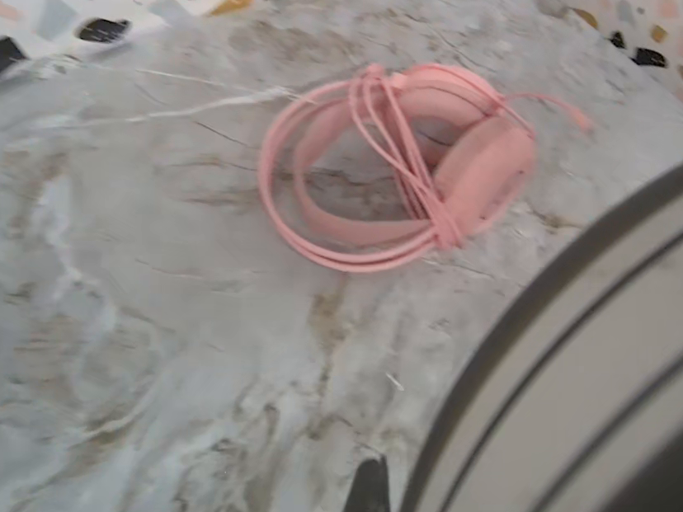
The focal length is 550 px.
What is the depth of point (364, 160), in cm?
52.9
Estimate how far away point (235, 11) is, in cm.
63.1
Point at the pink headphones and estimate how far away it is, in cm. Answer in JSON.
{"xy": [461, 180], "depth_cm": 43.6}
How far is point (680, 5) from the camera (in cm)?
70.4
